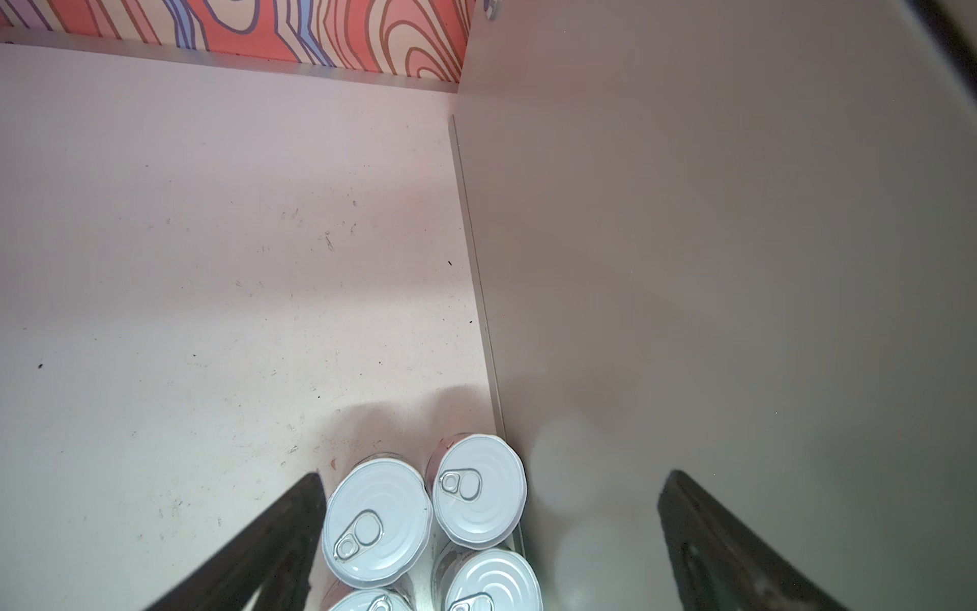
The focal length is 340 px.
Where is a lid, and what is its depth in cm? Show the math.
Pixel: (480, 482)
Edges: (436, 477), (524, 505)
Span in the image = √((524 − 436)² + (505 − 477)²) = 92 px
True span ≈ 7.3 cm
Distance = focal length × true span / span in the image = 340 × 7.3 / 92 = 27.0 cm
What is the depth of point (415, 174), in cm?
41.0
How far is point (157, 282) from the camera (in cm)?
30.2
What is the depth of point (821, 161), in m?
0.085
